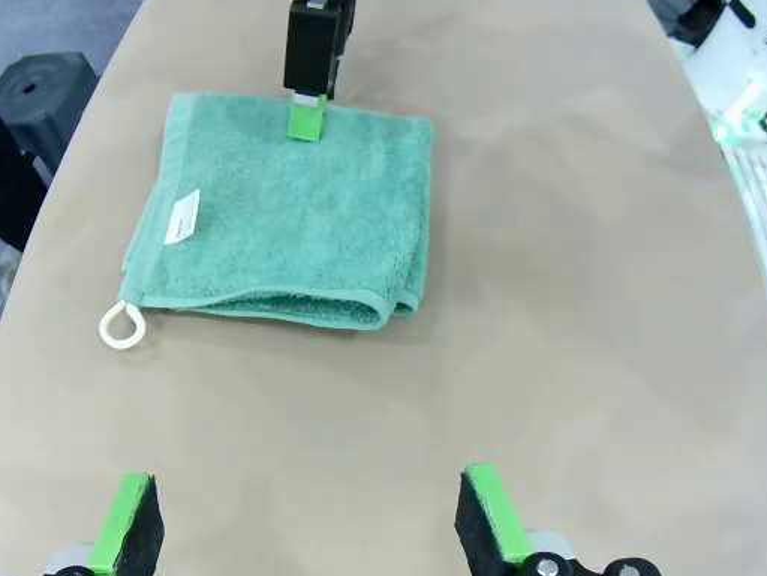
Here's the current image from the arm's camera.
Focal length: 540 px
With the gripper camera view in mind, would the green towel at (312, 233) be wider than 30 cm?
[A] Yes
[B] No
[B]
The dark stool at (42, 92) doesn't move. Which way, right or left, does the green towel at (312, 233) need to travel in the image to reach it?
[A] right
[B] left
[B]
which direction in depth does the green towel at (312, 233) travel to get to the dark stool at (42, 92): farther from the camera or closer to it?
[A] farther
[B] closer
[A]
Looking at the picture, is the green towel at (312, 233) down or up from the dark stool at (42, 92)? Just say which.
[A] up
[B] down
[B]
